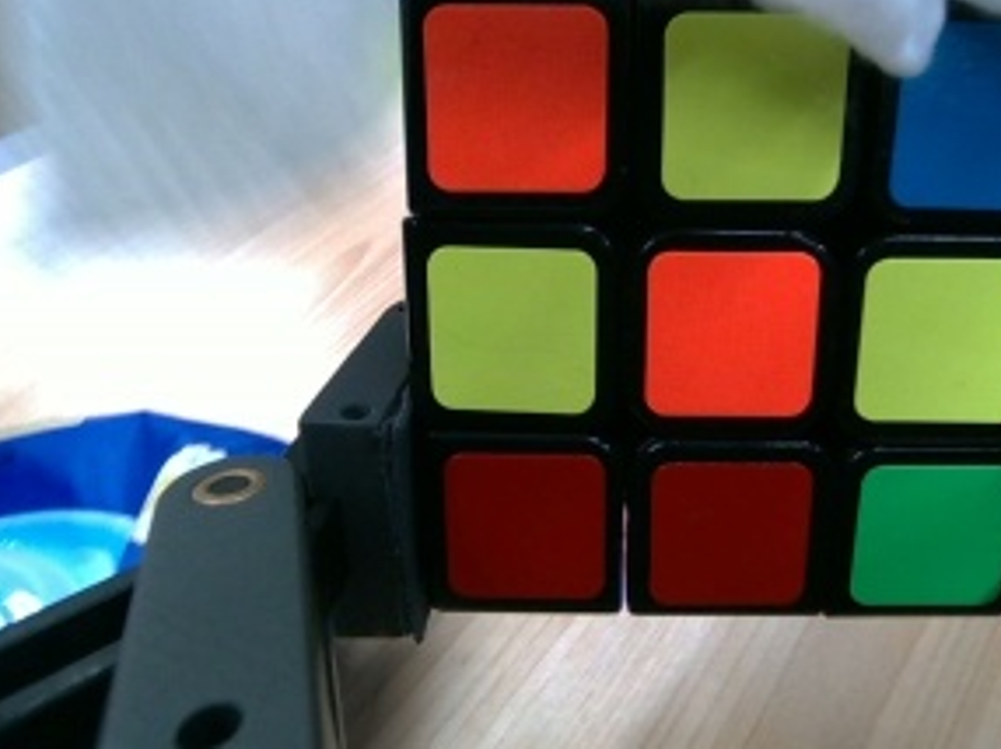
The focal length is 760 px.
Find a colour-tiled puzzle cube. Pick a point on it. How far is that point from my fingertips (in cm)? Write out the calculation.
Where the fingertips would meet: pixel (682, 342), depth ~ 11.2 cm
Colour-tiled puzzle cube: pixel (740, 281), depth ~ 7.2 cm
Forward = object depth - fingertip depth = 7.2 - 11.2 = -4.0 cm
Right of the fingertips ~ 0.2 cm
Down from the fingertips ~ -0.6 cm
Distance = sqrt(forward**2 + right**2 + down**2) = sqrt((-4.0)**2 + 0.2**2 + (-0.6)**2) = 4.0 cm
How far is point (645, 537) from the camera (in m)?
0.079
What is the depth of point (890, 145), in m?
0.068
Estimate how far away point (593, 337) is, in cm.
7.4
